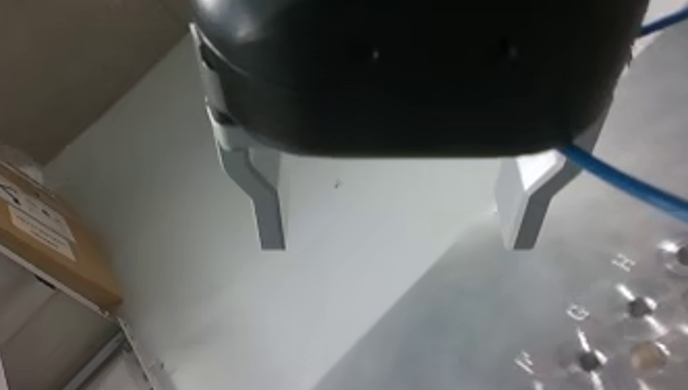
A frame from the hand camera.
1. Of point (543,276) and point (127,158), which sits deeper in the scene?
point (127,158)
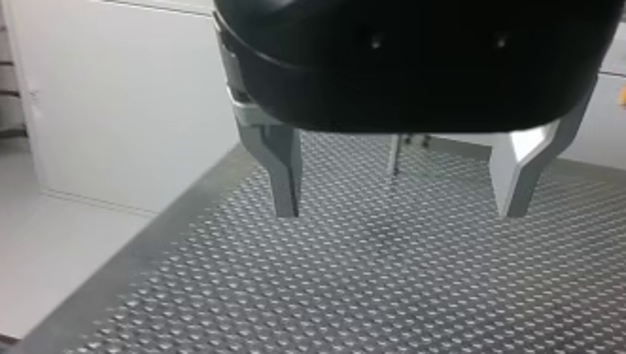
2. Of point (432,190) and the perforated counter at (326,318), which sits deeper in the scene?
point (432,190)
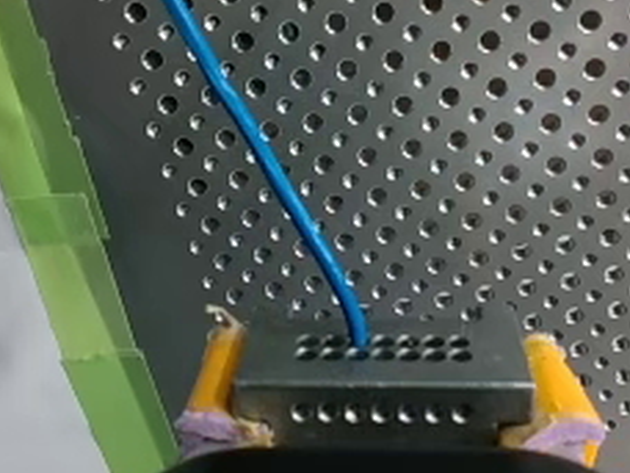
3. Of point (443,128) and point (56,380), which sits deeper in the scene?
point (56,380)
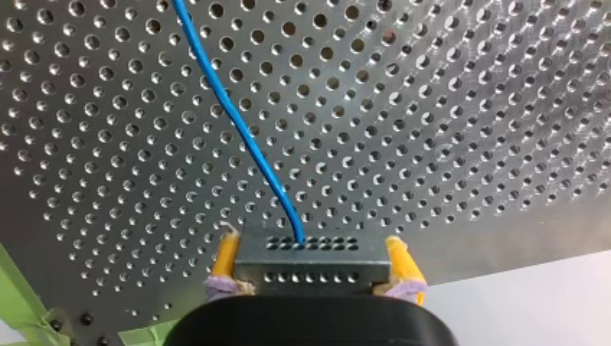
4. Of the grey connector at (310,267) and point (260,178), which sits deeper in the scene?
point (260,178)
